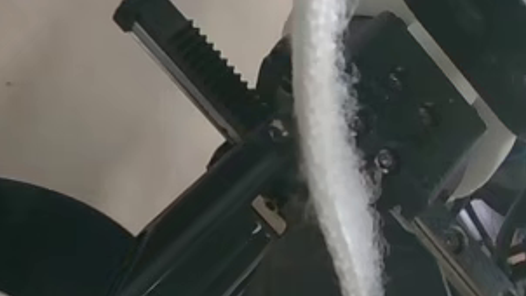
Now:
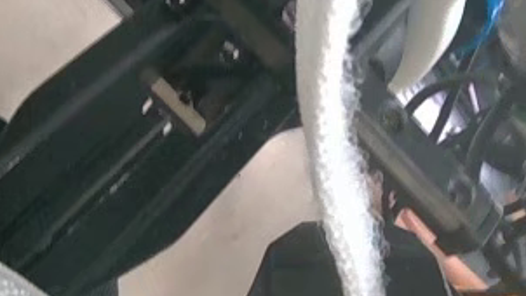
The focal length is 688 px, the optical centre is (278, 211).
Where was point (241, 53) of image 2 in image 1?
hidden
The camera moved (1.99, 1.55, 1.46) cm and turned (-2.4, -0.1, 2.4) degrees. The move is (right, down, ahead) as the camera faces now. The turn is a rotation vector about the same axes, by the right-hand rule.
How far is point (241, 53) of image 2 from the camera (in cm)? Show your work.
Same point in image 1: hidden, so can't triangulate
Estimated depth ≈ 12.2 cm
